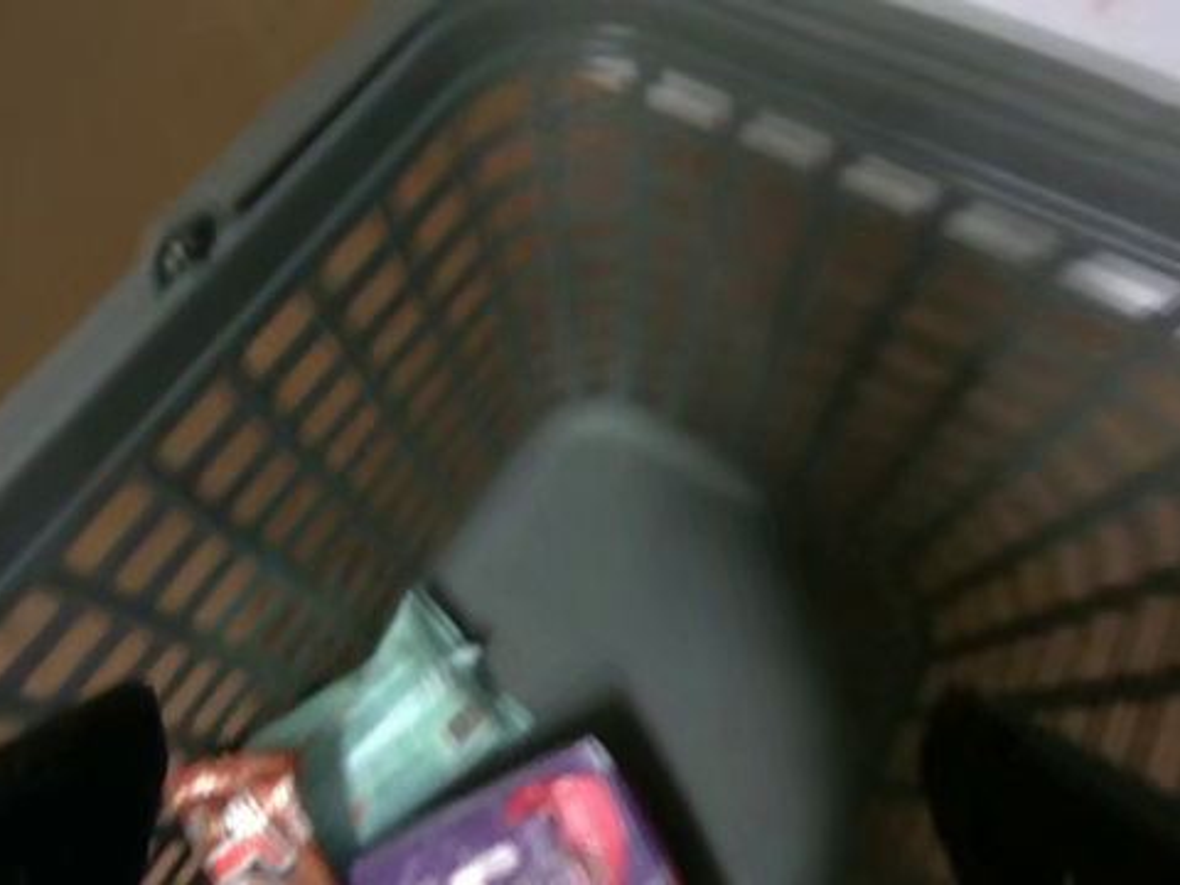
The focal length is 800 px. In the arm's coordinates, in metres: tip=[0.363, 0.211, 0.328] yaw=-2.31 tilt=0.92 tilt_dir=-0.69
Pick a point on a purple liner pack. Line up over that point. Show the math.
Purple liner pack: at (549, 827)
Where the gripper would land: (570, 807)
Gap right in the picture: about -0.008 m
Gap up in the picture: about -0.007 m
Picture right, in the arm's axes = (cos(yaw), sin(yaw)) = (cos(-2.31), sin(-2.31)) = (-0.674, -0.739)
Picture up, in the arm's axes = (-sin(yaw), cos(yaw)) = (0.739, -0.674)
Move = gap right * picture right + gap up * picture up = -0.008 * (-0.674, -0.739) + (-0.007) * (0.739, -0.674) = (0.000, 0.011) m
Goal = tip + move = (0.363, 0.211) + (0.000, 0.011) = (0.363, 0.222) m
Distance to move = sqrt(0.000^2 + 0.011^2) = 0.011 m
Lined up already (within 0.02 m)? 0.011 < 0.02, so yes
